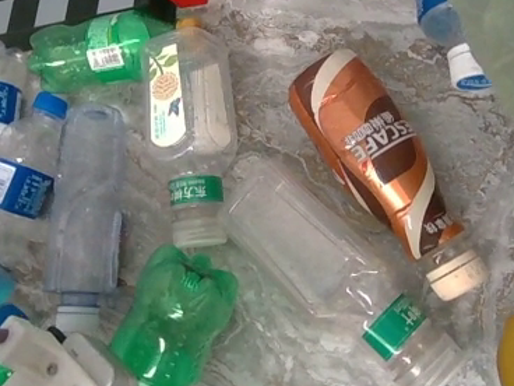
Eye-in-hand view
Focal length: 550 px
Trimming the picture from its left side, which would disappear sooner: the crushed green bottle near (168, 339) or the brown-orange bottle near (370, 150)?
The crushed green bottle
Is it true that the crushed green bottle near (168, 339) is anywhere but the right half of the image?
Yes
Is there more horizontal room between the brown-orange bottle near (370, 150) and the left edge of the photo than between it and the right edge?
Yes
